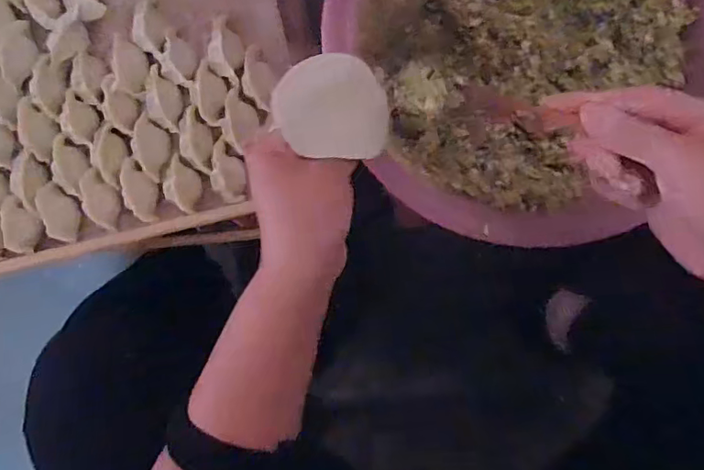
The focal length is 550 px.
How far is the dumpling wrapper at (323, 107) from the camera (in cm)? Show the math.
Endpoints: (270, 106), (388, 106)
True size: about 7.4 cm
Apparent size = 388 - 270 = 118 px
Depth = focal length * true size / apparent size = 550 * 7.4 / 118 = 34.5 cm
